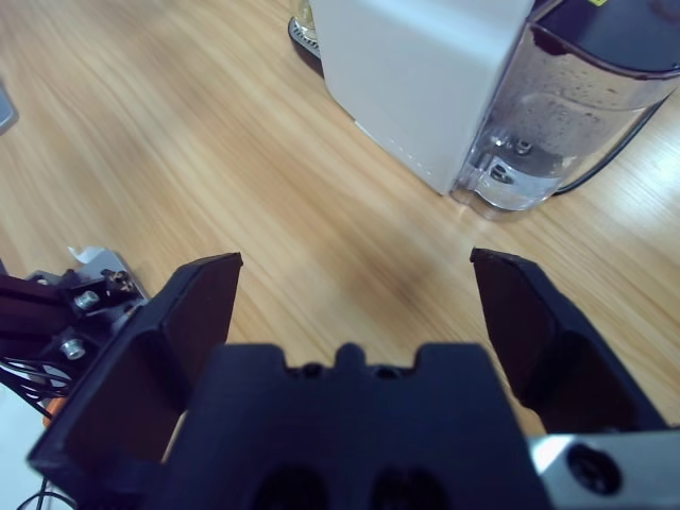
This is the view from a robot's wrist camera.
Q: In this image, is the surface at (x=64, y=241) over 200 millimetres away from the camera?
A: yes
Q: depth of the surface at (x=665, y=37)
In mm, please.
A: 130 millimetres
Q: Compute the depth of the surface at (x=38, y=257) in camera coordinates. In mm, please.
A: 321 millimetres
Q: Please determine how far apart the surface at (x=38, y=257) and the surface at (x=665, y=37) are. In mm, please.
A: 508 millimetres
Q: Check if the surface at (x=499, y=156) is closer to camera than the surface at (x=550, y=61).
A: no
Q: Now find how far the surface at (x=499, y=156) is from the surface at (x=359, y=156). In mm, please.
A: 140 millimetres
Q: I'd like the distance from the camera to the surface at (x=359, y=156). In mm, please.
A: 320 millimetres
